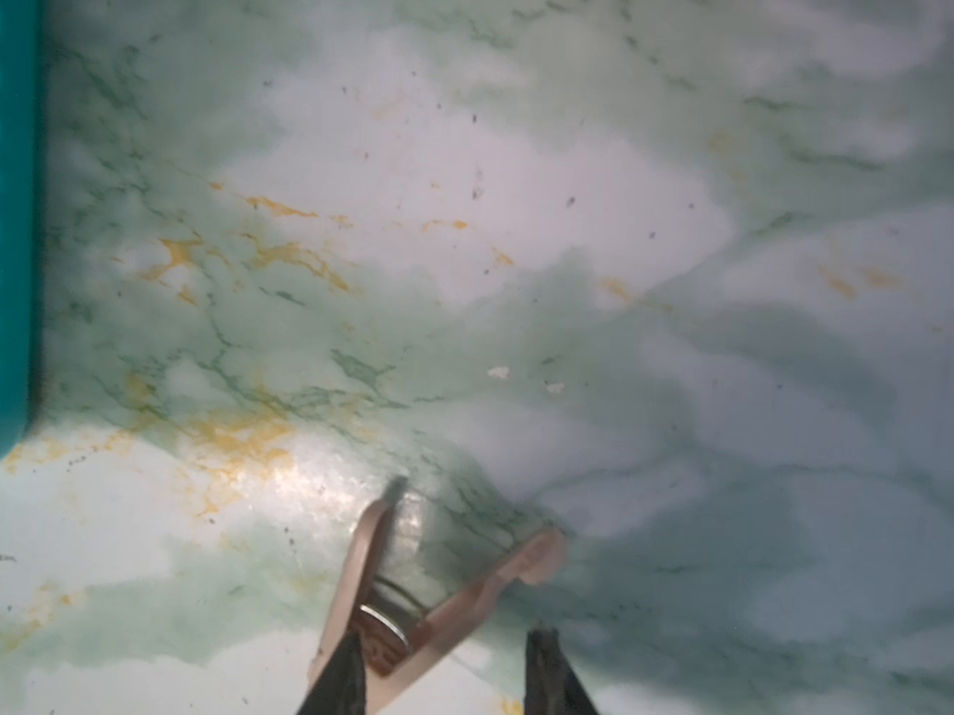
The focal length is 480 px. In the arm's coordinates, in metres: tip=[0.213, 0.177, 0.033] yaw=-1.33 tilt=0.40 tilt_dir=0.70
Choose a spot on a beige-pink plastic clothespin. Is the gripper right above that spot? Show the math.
Beige-pink plastic clothespin: pixel (490, 581)
Spot straight below the gripper: (450, 599)
Offset right in the image: about 0.010 m
Offset up in the image: about 0.006 m
Image right, in the arm's axes = (cos(yaw), sin(yaw)) = (cos(-1.33), sin(-1.33)) = (0.238, -0.971)
Image up, in the arm's axes = (-sin(yaw), cos(yaw)) = (0.971, 0.238)
Move = offset right * image right + offset up * image up = 0.010 * (0.238, -0.971) + 0.006 * (0.971, 0.238) = (0.008, -0.008) m
New position = tip + move = (0.213, 0.177) + (0.008, -0.008) = (0.221, 0.169) m
Distance to move = sqrt(0.008^2 + (-0.008)^2) = 0.011 m
Lined up (within 0.02 m)? 0.011 < 0.02, so yes
